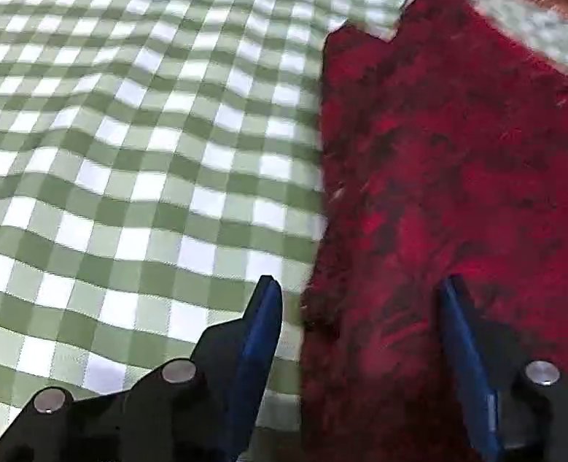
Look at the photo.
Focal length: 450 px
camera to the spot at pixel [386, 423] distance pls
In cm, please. 10.7
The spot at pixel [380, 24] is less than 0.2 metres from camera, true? no
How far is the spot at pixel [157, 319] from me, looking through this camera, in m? 0.166
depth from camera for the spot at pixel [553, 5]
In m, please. 0.445
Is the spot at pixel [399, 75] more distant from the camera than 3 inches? yes
